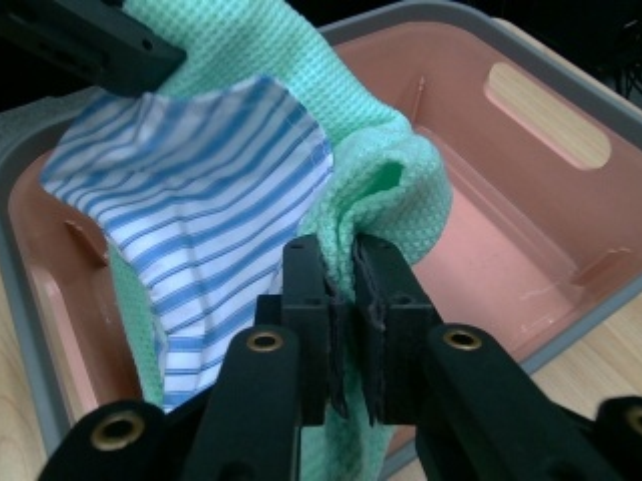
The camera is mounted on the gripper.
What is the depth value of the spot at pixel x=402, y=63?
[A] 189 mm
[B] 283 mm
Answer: [B] 283 mm
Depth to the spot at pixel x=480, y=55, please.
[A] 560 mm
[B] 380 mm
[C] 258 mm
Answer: [C] 258 mm
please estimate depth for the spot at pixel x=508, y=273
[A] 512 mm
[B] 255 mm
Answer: [B] 255 mm
